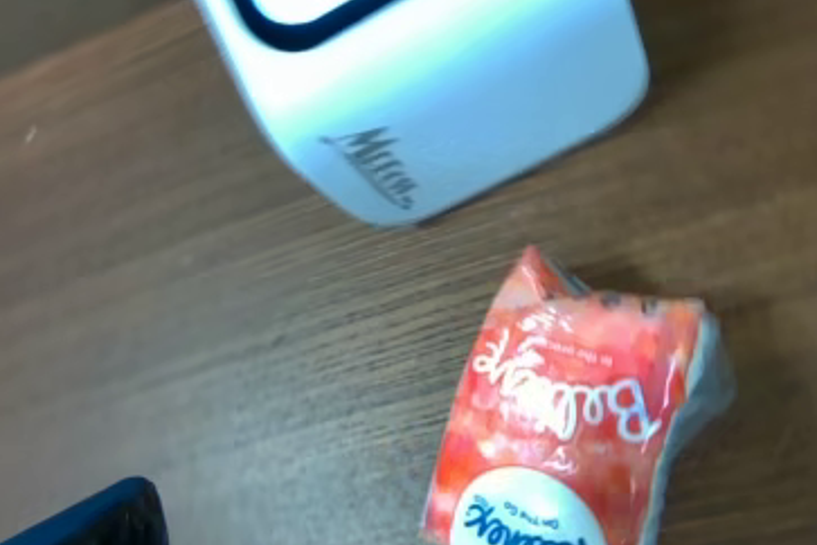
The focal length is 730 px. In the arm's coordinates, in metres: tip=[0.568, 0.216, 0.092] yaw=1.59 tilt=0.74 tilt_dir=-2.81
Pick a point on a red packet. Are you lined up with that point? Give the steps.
Red packet: pixel (595, 383)
Spot straight below the gripper: (590, 491)
Gap right in the image: about 0.001 m
Gap up in the image: about 0.022 m
Image right, in the arm's axes = (cos(yaw), sin(yaw)) = (cos(1.59), sin(1.59)) = (-0.019, 1.000)
Image up, in the arm's axes = (-sin(yaw), cos(yaw)) = (-1.000, -0.019)
Move = gap right * image right + gap up * image up = 0.001 * (-0.019, 1.000) + 0.022 * (-1.000, -0.019) = (-0.022, 0.001) m
Goal = tip + move = (0.568, 0.216) + (-0.022, 0.001) = (0.546, 0.217) m
Distance to move = sqrt((-0.022)^2 + 0.001^2) = 0.022 m
Lined up (within 0.02 m)? 0.022 >= 0.02, so no
